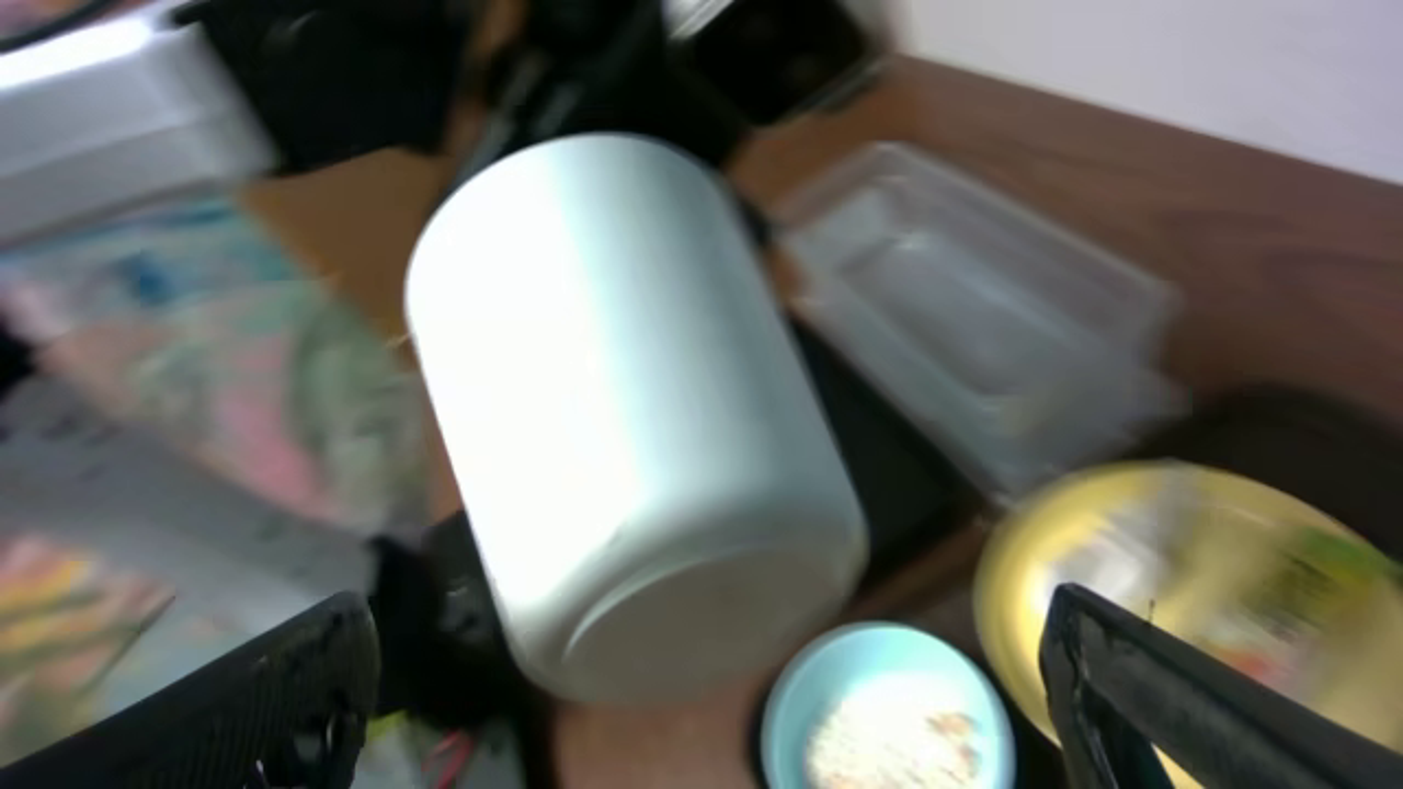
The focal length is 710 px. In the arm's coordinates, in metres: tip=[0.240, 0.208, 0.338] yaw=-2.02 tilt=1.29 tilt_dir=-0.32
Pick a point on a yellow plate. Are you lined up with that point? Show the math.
Yellow plate: at (1250, 511)
Going straight down, the gripper lands: below the image
Offset right in the image ≈ 0.179 m
Offset up in the image ≈ 0.195 m
Image right, in the arm's axes = (cos(yaw), sin(yaw)) = (cos(-2.02), sin(-2.02)) = (-0.434, -0.901)
Image up, in the arm's axes = (-sin(yaw), cos(yaw)) = (0.901, -0.434)
Move = offset right * image right + offset up * image up = 0.179 * (-0.434, -0.901) + 0.195 * (0.901, -0.434) = (0.098, -0.246) m
Goal = tip + move = (0.240, 0.208) + (0.098, -0.246) = (0.338, -0.038) m
Length of the move = sqrt(0.098^2 + (-0.246)^2) = 0.265 m
Lined up (within 0.02 m)? 0.265 >= 0.02, so no
